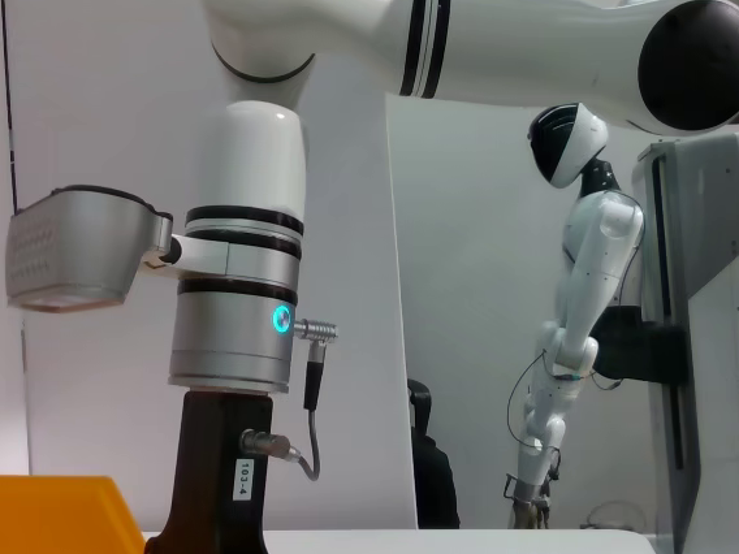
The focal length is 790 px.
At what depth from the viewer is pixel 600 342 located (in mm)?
2076

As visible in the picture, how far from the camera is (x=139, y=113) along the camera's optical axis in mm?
819

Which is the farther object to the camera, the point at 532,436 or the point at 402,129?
the point at 402,129

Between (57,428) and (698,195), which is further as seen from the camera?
(698,195)

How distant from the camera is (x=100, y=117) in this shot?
2.700 feet

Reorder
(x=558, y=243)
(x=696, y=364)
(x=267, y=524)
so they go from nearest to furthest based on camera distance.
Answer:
(x=267, y=524) < (x=696, y=364) < (x=558, y=243)

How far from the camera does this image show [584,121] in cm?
204.2

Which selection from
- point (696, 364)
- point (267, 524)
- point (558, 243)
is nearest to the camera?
point (267, 524)

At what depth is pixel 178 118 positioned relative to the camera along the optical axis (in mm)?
815

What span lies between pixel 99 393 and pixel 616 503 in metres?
2.080

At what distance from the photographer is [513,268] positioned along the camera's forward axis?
8.549 feet

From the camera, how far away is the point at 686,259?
6.576 ft

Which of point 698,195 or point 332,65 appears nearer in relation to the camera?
point 332,65

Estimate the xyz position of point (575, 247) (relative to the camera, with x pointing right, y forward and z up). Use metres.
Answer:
(0.511, 1.994, 0.073)

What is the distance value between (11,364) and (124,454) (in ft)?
0.485

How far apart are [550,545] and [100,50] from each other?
2.127 feet

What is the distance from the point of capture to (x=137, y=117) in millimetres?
819

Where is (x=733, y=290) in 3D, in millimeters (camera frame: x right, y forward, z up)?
(847, 1898, -32)

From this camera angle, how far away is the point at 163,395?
81.3 cm

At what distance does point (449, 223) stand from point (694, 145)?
824mm

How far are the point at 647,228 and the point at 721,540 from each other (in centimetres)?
78.3

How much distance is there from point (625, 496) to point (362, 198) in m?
2.045

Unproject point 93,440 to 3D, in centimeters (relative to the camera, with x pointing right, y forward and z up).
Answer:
(-28.7, 81.9, -17.0)
